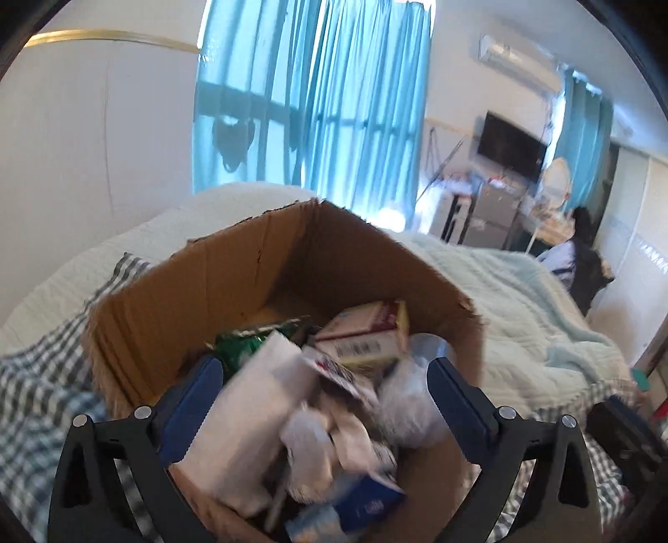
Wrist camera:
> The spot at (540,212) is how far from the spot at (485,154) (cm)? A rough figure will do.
74 cm
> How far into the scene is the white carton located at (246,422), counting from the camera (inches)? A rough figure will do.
5 in
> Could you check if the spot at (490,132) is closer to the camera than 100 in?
yes
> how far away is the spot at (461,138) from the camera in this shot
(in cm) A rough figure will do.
170 cm
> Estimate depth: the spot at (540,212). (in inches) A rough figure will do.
65 in
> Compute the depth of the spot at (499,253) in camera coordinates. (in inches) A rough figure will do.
27 in
